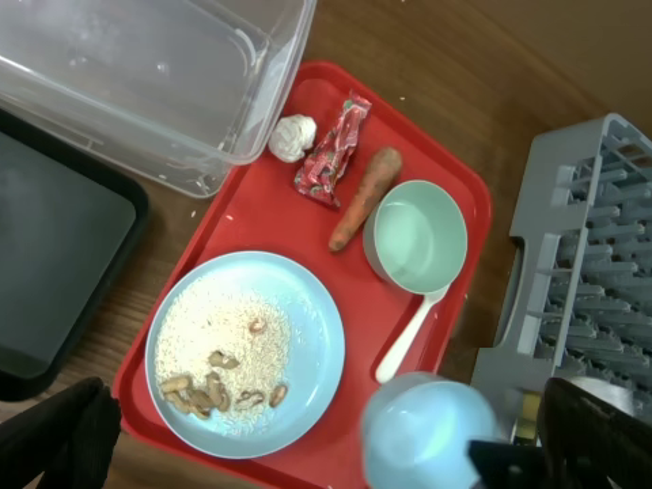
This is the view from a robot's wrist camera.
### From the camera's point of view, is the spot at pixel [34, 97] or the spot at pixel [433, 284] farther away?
The spot at pixel [433, 284]

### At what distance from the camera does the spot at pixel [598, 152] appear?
0.501m

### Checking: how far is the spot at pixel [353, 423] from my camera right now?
0.455m

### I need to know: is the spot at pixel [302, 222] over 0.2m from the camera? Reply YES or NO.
YES

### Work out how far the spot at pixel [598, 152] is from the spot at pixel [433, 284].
0.246m

